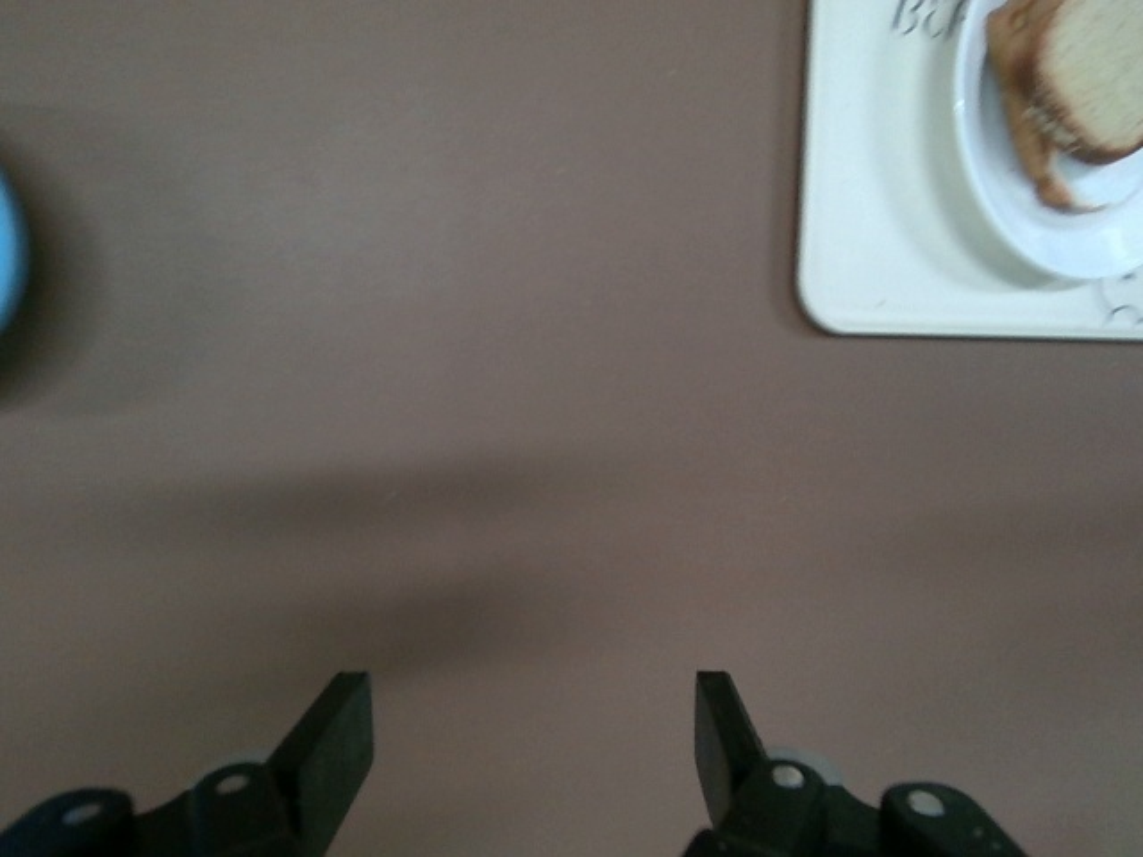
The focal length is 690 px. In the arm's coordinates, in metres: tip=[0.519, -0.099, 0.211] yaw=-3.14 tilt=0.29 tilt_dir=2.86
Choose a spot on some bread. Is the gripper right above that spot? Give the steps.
Bread: at (1081, 74)
Spot straight below the gripper: (445, 491)
Gap right in the image: about 0.352 m
Gap up in the image: about 0.216 m
Image right, in the arm's axes = (cos(yaw), sin(yaw)) = (cos(-3.14), sin(-3.14)) = (-1.000, -0.002)
Image up, in the arm's axes = (-sin(yaw), cos(yaw)) = (0.002, -1.000)
Move = gap right * image right + gap up * image up = 0.352 * (-1.000, -0.002) + 0.216 * (0.002, -1.000) = (-0.352, -0.217) m
New position = tip + move = (0.519, -0.099) + (-0.352, -0.217) = (0.167, -0.316) m
Distance to move = sqrt((-0.352)^2 + (-0.217)^2) = 0.414 m
Lined up (within 0.02 m)? 0.414 >= 0.02, so no
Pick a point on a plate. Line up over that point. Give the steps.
Plate: at (1018, 199)
Spot straight below the gripper: (445, 491)
Gap right in the image: about 0.345 m
Gap up in the image: about 0.155 m
Image right, in the arm's axes = (cos(yaw), sin(yaw)) = (cos(-3.14), sin(-3.14)) = (-1.000, -0.002)
Image up, in the arm's axes = (-sin(yaw), cos(yaw)) = (0.002, -1.000)
Move = gap right * image right + gap up * image up = 0.345 * (-1.000, -0.002) + 0.155 * (0.002, -1.000) = (-0.345, -0.156) m
New position = tip + move = (0.519, -0.099) + (-0.345, -0.156) = (0.174, -0.255) m
Distance to move = sqrt((-0.345)^2 + (-0.156)^2) = 0.379 m
Lined up already (within 0.02 m)? 0.379 >= 0.02, so no
